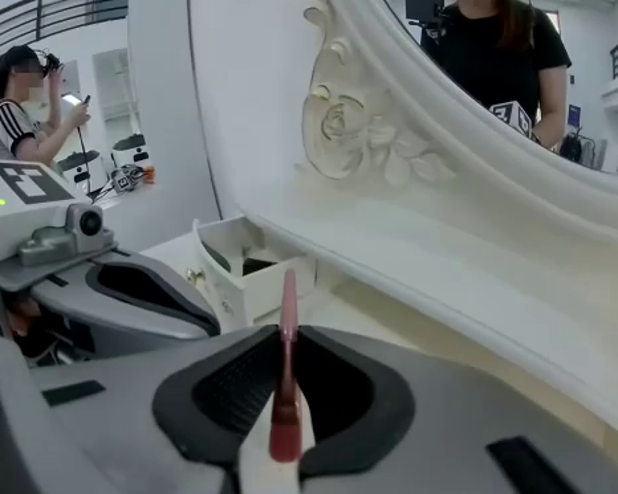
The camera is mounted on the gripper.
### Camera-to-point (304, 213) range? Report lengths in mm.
225 mm

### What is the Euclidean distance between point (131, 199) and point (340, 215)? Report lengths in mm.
905 mm

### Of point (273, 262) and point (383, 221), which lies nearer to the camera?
point (383, 221)

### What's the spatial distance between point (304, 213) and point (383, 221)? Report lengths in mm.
89 mm

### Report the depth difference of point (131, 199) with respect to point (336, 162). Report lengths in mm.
386 mm

